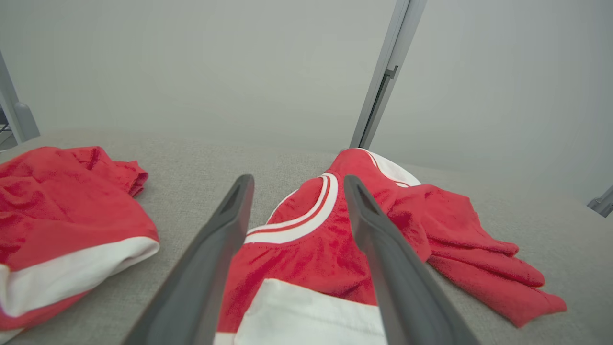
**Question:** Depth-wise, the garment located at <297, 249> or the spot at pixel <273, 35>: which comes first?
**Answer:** The garment located at <297, 249>

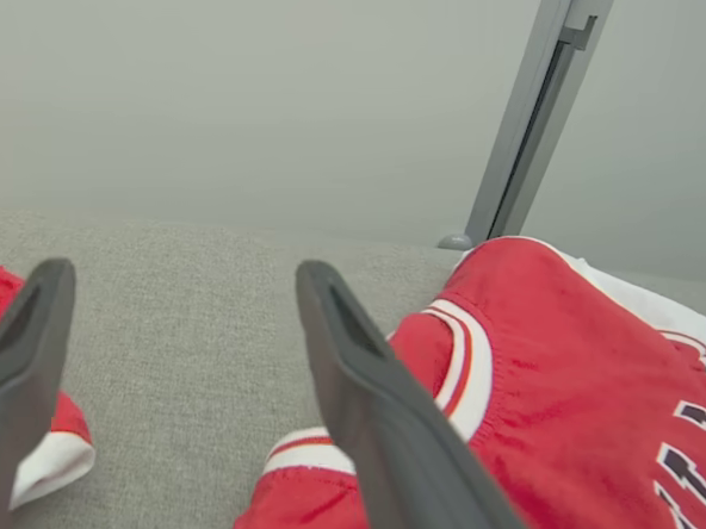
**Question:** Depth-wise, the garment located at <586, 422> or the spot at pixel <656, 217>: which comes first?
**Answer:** The garment located at <586, 422>

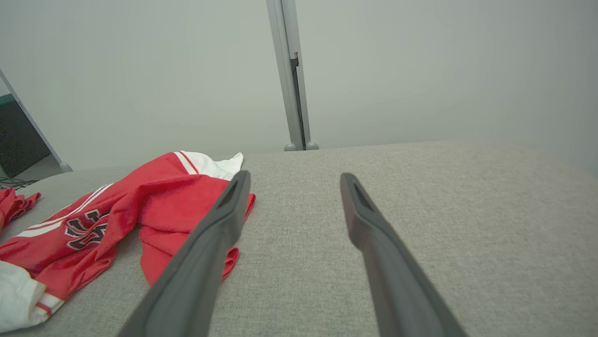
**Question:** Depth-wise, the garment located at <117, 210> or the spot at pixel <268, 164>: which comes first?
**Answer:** The garment located at <117, 210>

